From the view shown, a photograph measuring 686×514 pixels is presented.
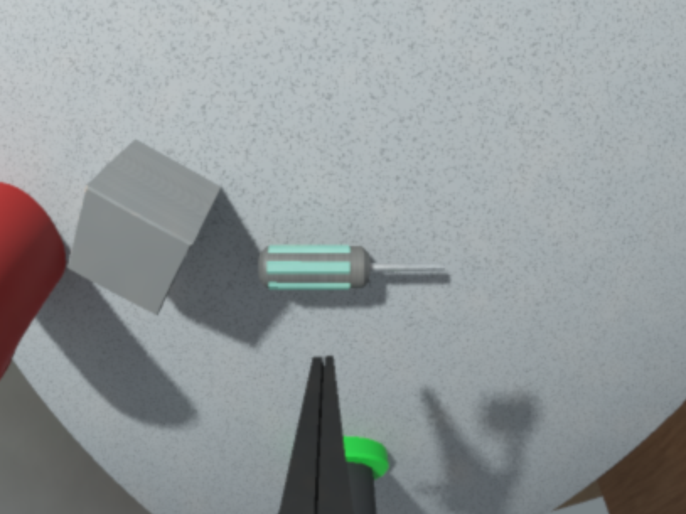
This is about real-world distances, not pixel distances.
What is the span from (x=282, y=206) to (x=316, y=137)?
0.040 metres

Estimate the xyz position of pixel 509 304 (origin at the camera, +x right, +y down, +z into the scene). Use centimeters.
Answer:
(10.8, 3.1, 23.8)

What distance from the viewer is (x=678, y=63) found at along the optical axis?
0.138m

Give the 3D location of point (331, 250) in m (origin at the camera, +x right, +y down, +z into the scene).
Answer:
(-0.006, -0.003, 0.193)

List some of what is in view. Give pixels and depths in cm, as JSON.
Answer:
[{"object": "screwdriver", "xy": [324, 267], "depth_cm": 18.8}, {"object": "block", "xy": [140, 224], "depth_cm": 13.7}]

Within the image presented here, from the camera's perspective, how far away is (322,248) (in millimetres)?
193

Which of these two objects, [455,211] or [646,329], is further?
[646,329]

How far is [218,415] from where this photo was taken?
313mm

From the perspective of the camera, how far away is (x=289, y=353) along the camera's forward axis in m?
0.259

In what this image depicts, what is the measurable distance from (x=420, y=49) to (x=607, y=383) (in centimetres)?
35.9

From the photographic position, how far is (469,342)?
260 millimetres

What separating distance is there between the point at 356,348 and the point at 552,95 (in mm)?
192

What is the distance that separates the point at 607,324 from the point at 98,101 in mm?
365

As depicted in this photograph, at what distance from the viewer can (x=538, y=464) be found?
1.428 ft

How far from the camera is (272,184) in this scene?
0.183m

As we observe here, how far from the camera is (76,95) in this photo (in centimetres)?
14.8
